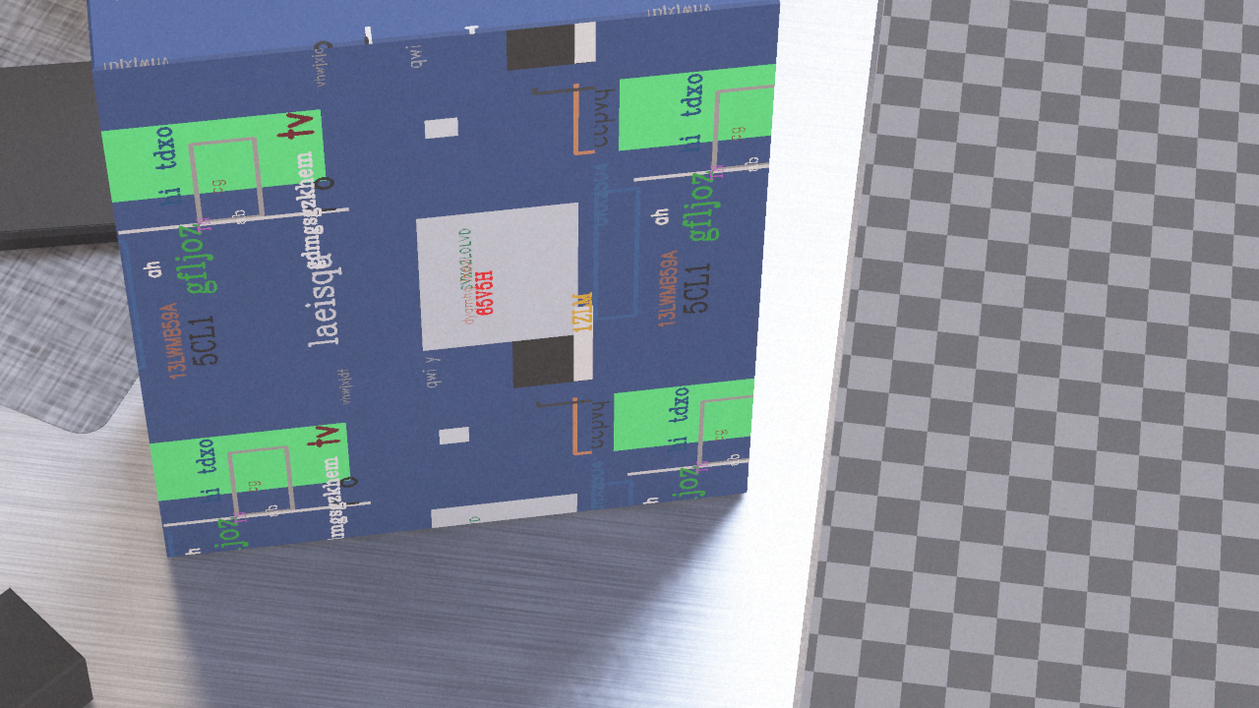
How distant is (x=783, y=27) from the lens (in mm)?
1193

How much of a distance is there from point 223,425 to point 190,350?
3.6 cm

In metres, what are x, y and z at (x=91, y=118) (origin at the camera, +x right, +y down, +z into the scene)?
(-0.167, -0.073, 1.155)

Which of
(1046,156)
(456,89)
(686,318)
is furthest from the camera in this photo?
(1046,156)

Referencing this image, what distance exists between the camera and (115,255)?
1.133 metres

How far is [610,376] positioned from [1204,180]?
3.326 feet

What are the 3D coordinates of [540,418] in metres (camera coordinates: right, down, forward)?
(-0.025, 0.018, 1.039)

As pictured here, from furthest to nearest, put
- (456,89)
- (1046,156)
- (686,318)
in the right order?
(1046,156), (686,318), (456,89)

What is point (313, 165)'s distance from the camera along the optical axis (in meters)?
0.938

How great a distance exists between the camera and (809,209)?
1148 millimetres

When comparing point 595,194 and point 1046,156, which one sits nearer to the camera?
point 595,194

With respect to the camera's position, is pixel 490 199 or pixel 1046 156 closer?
pixel 490 199

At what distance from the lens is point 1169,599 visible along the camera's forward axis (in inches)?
71.93

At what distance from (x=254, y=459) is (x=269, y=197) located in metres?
0.114

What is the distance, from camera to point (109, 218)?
1.131m

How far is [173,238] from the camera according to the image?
95.3 centimetres

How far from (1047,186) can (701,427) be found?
95.8 cm

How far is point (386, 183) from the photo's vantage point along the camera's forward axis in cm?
94.7

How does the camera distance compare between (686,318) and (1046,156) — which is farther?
(1046,156)

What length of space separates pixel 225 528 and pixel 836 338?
19.4cm

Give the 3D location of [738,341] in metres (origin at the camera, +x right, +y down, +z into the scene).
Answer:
(0.030, -0.003, 1.023)

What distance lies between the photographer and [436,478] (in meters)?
1.054

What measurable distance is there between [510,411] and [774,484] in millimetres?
94
